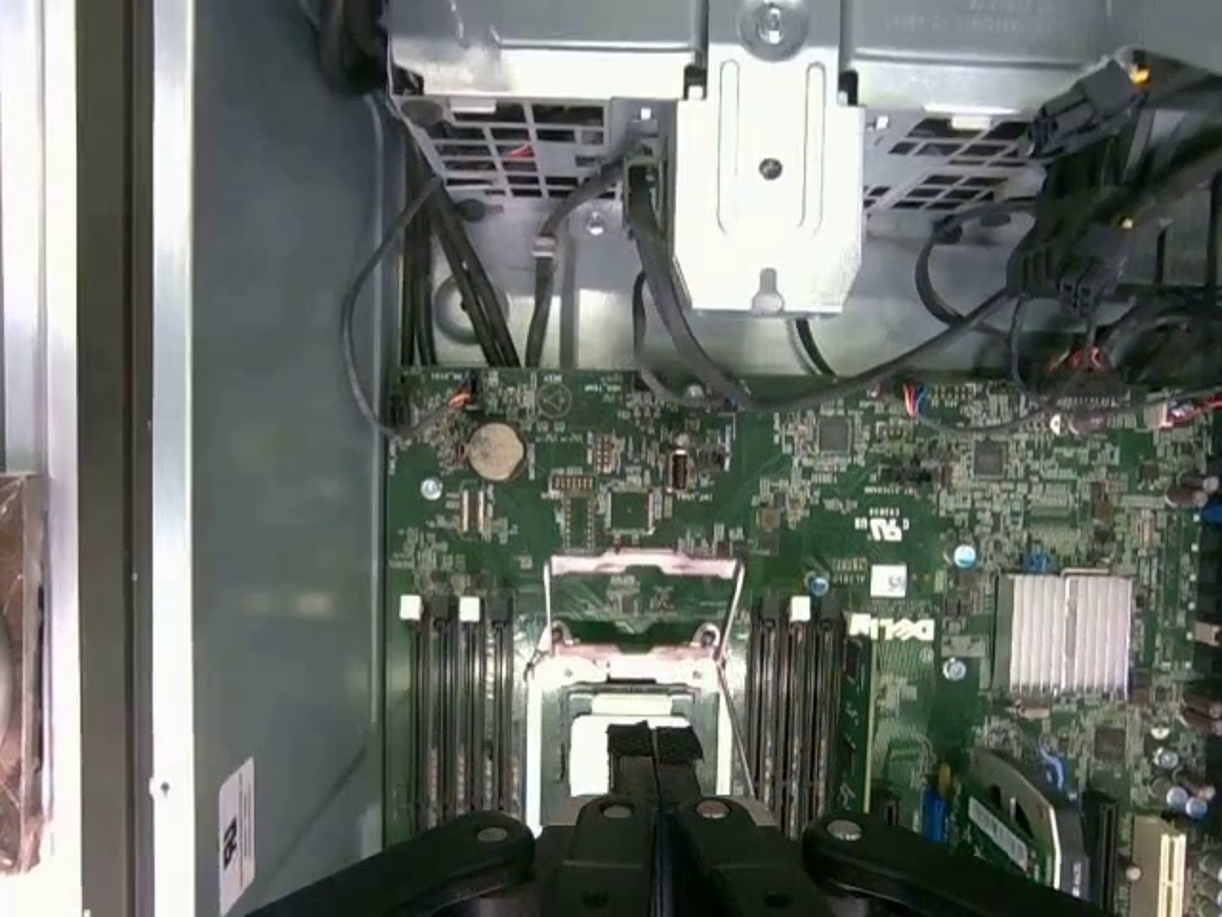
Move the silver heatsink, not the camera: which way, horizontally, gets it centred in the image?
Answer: left
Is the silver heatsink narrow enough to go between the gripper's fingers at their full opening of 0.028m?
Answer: No.
